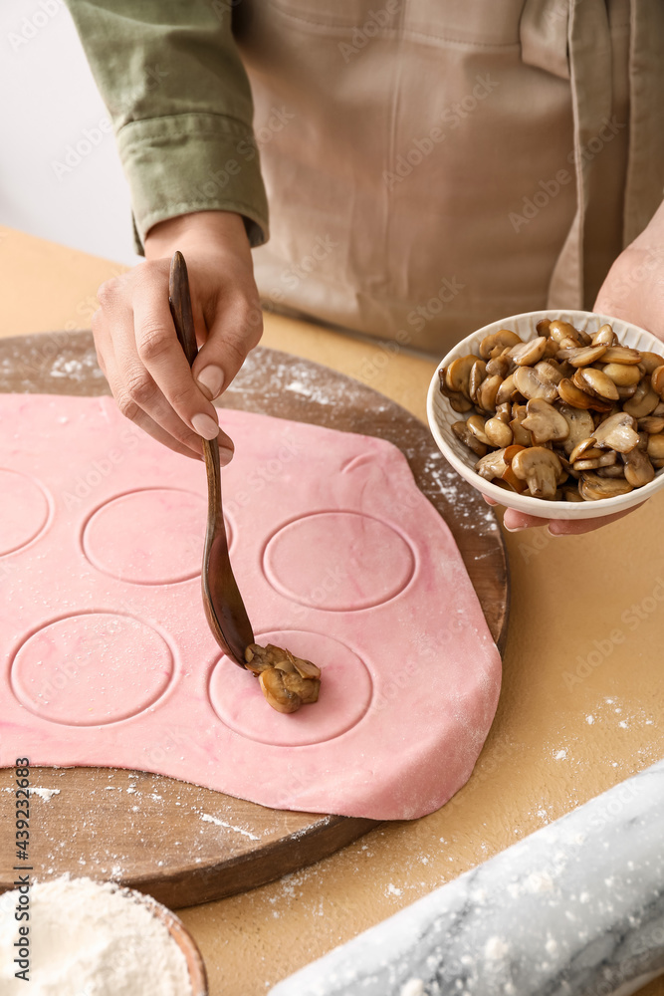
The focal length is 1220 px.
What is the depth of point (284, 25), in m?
0.64
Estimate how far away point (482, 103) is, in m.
0.63
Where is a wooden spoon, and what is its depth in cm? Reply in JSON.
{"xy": [216, 539], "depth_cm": 52.9}
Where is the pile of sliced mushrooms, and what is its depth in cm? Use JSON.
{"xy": [284, 676], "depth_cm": 50.7}
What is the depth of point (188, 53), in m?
0.61
